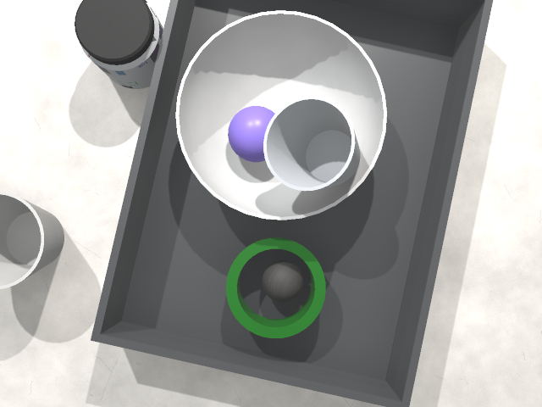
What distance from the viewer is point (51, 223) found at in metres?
0.532

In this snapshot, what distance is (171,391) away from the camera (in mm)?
570

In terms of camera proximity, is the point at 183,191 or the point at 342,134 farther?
the point at 183,191

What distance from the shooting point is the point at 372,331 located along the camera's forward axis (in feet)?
1.873

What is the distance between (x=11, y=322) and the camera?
57.3 centimetres

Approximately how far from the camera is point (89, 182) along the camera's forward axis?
1.904ft

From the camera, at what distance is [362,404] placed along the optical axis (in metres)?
0.570

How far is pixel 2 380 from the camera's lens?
0.570m

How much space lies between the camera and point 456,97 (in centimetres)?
53.9

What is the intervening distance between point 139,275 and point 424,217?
305mm

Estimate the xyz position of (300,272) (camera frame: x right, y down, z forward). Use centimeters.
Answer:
(2.9, 6.9, 54.4)

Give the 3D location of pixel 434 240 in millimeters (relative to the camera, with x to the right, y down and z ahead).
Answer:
(153, 34, 506)

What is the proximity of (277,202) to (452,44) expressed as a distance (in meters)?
0.259

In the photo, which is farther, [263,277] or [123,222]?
[263,277]

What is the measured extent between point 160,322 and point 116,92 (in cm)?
25.1

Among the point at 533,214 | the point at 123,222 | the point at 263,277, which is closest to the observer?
the point at 123,222

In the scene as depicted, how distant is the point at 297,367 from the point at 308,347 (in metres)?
0.036
